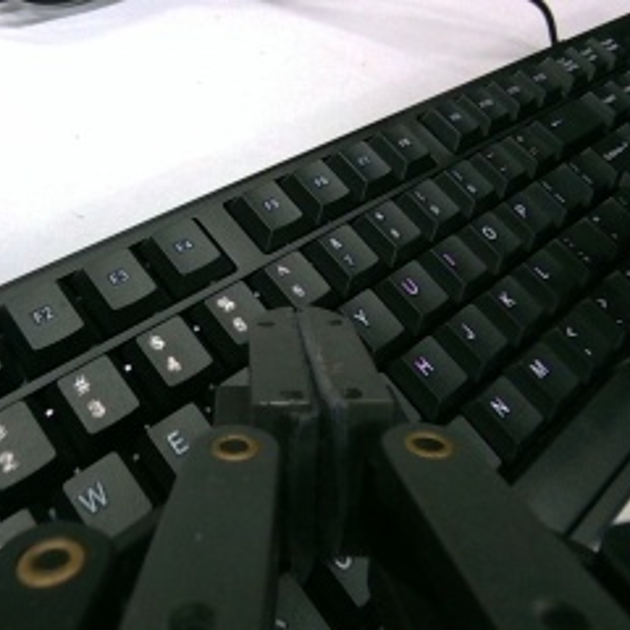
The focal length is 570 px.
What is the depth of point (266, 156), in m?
0.20
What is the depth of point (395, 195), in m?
0.17
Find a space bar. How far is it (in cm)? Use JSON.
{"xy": [570, 471], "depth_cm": 13.7}
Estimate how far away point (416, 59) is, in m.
0.25
